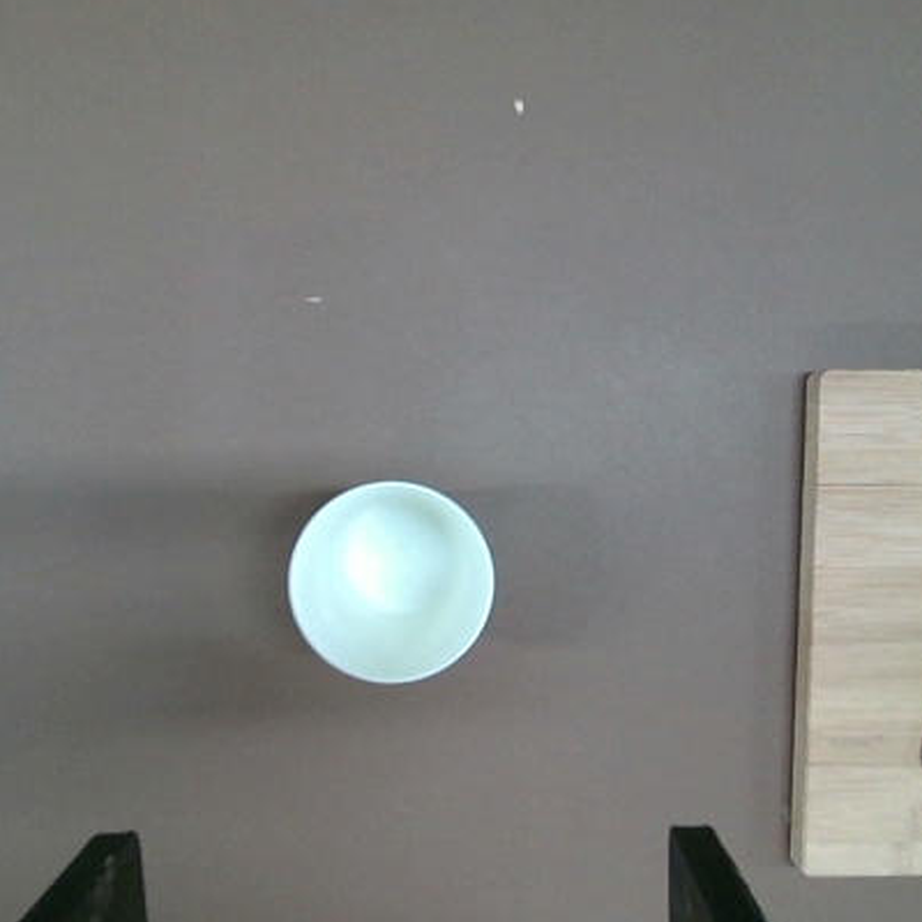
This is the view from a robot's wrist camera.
gripper to the wooden cutting board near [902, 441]: go left or go right? Answer in a sentence.
=> The lateral correction needed for the wooden cutting board is to the right.
Along the gripper's forward direction, how far do the fingertips have left to the wooden cutting board? Answer in a sentence.
=> Measured along the approach axis, the fingertips are short of the wooden cutting board by 24.6 cm.
Looking at the wrist feed, should the fingers be moved up or down to point at the wooden cutting board? Answer in a sentence.
=> Going by the hand-eye camera, the hand must shift toward the wooden cutting board up.
